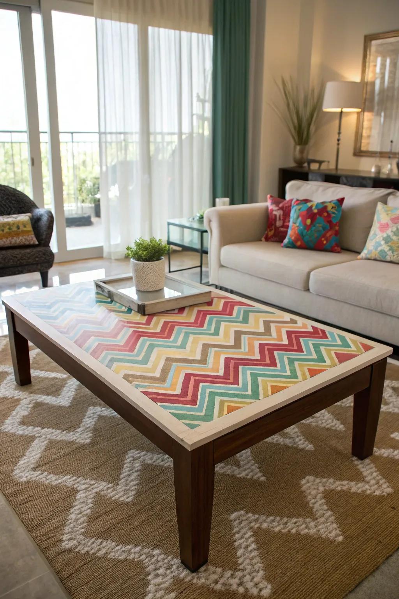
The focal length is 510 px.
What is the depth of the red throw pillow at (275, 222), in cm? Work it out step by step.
Endpoints: (280, 198), (273, 242)
Real span ≈ 31.3 cm
Span in pixels = √((280 - 273)² + (242 - 198)²) = 45 px
Depth = focal length × real span / span in pixels = 510 × 31.3 / 45 = 354.7 cm
